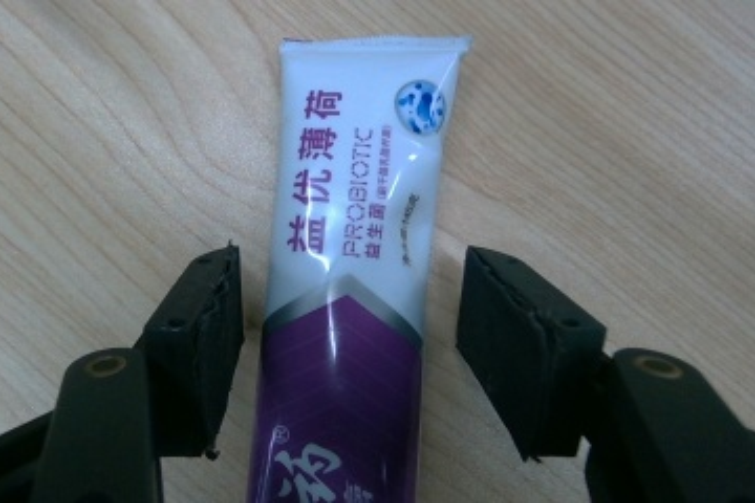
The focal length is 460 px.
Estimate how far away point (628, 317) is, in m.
0.111
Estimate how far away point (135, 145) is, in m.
0.118
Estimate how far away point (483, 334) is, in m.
0.083
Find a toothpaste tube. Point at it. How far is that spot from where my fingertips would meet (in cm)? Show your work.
Where the fingertips would meet: pixel (349, 277), depth: about 11.2 cm
Toothpaste tube: pixel (368, 86), depth: about 10.3 cm
Ahead = object depth - fingertip depth = 10.3 - 11.2 = -0.9 cm
Right of the fingertips: about 0.3 cm
Down from the fingertips: about -4.4 cm
Straight-line distance = sqrt(ahead^2 + right^2 + down^2) = sqrt((-0.9)^2 + 0.3^2 + (-4.4)^2) = 4.5 cm
